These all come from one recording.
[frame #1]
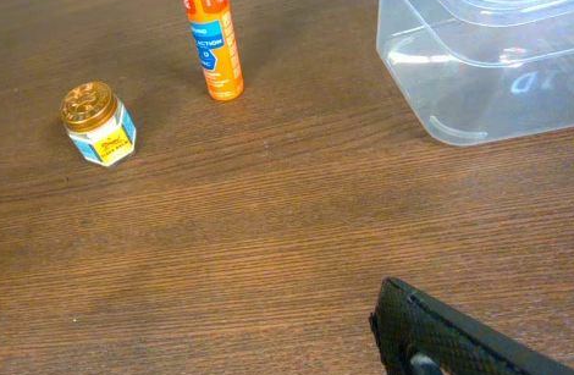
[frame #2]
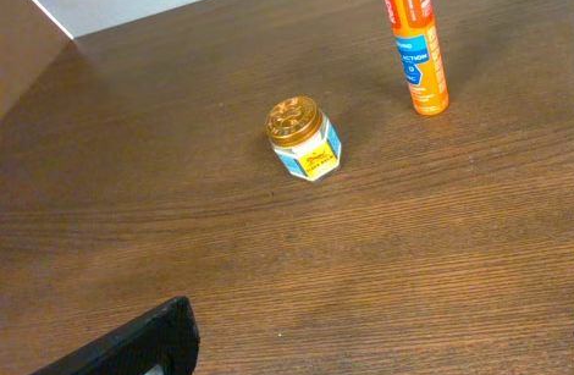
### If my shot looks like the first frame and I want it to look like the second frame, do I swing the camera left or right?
left

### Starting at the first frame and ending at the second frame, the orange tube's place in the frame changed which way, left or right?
right

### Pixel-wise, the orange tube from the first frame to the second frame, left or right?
right

